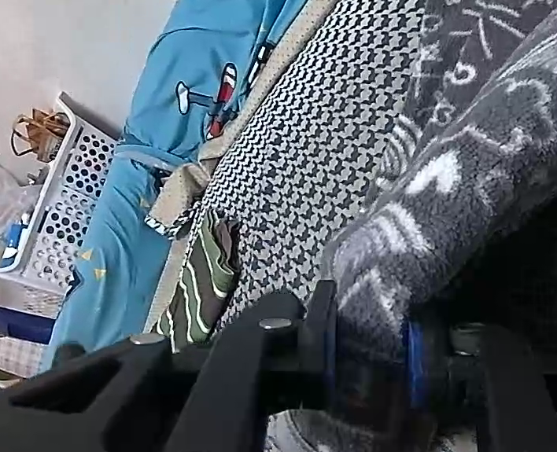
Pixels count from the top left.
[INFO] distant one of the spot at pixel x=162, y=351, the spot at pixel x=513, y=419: The spot at pixel x=162, y=351
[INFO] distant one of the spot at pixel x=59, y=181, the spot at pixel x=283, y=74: The spot at pixel x=59, y=181
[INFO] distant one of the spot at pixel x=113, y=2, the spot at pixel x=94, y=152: The spot at pixel x=94, y=152
